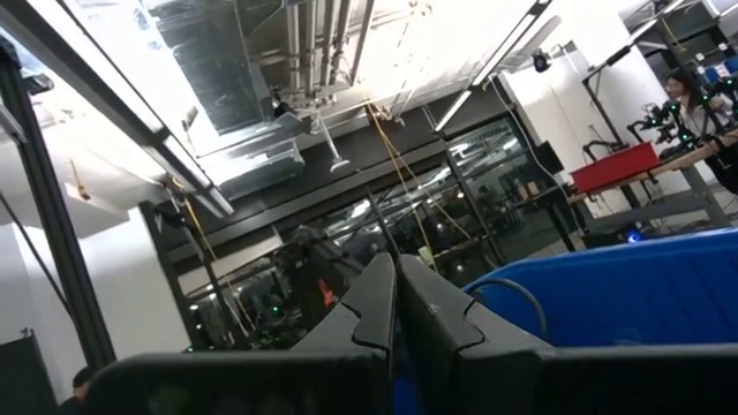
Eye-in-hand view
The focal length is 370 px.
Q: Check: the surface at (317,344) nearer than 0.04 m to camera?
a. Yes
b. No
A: b.
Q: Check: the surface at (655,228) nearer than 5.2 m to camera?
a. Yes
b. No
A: a.
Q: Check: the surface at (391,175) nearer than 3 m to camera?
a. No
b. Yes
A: a.
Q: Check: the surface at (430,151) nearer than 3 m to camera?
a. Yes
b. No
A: b.
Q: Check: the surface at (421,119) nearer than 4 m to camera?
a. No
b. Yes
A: a.
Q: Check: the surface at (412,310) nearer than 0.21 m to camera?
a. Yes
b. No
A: a.
